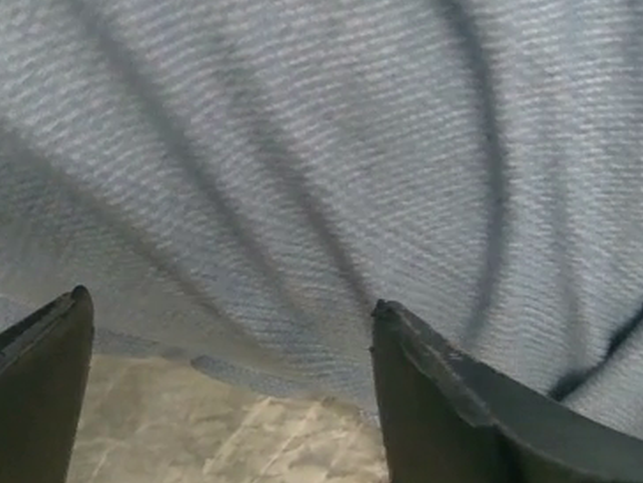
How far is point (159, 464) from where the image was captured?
1.089 ft

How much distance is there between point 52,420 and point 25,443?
0.52 inches

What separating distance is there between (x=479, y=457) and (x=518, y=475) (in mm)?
11

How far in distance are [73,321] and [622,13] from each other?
15.3 centimetres

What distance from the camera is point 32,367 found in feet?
0.354

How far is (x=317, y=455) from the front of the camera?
1.268 ft

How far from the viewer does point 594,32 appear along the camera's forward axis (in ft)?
0.592

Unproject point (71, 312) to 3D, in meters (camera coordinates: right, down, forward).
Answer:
(-0.049, 0.014, 0.131)

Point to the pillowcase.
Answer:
[279, 84]

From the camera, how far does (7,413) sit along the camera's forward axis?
0.098m

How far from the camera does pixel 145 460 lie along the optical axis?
1.074 ft

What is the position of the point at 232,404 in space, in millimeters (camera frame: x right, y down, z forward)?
(-46, 83, 351)

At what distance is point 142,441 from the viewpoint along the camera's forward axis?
32.5 cm

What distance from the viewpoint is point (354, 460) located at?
15.85 inches
